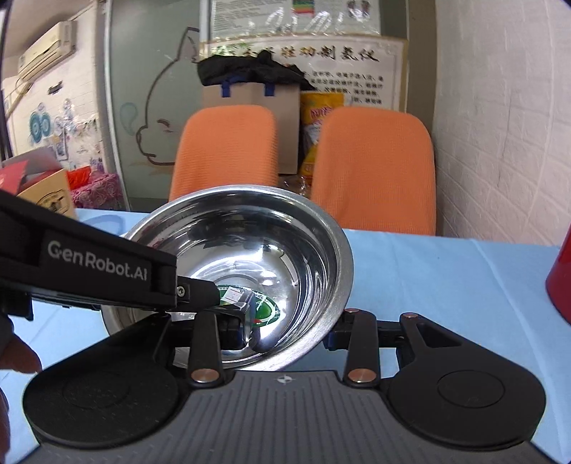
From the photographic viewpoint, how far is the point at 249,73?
0.893m

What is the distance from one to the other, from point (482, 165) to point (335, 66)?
0.730 metres

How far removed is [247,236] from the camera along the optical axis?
179mm

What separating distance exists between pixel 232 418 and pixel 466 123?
947mm

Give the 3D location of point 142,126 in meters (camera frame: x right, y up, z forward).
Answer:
(-0.818, 0.608, 1.300)

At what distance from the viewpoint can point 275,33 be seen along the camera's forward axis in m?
0.947

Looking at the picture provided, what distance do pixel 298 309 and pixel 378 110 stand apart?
0.732m

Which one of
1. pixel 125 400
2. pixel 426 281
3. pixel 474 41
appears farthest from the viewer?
pixel 474 41

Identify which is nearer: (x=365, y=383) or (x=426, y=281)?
(x=365, y=383)

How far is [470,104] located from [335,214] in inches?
22.75

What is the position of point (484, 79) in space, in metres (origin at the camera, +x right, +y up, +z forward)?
(0.563, 0.434, 0.510)

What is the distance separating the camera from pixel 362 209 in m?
0.738

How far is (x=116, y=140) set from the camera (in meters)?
1.361

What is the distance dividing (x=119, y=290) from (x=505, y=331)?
298 millimetres

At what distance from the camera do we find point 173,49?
1.063 metres

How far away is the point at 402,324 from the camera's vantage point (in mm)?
81

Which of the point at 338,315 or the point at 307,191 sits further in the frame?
the point at 307,191

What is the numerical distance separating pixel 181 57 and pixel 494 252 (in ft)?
4.807

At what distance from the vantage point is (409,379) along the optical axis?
50 millimetres

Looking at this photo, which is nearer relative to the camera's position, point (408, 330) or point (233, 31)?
point (408, 330)

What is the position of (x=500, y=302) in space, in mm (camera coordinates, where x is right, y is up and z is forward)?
(234, -77, 216)

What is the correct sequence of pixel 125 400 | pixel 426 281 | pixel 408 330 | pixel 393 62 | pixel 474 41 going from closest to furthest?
pixel 125 400, pixel 408 330, pixel 426 281, pixel 474 41, pixel 393 62

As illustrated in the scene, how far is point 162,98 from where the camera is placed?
1.206 m
